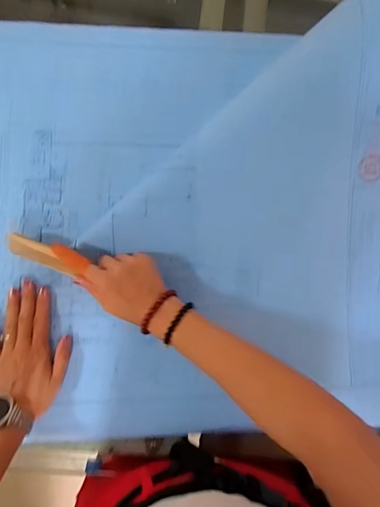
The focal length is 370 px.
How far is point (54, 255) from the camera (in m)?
0.482
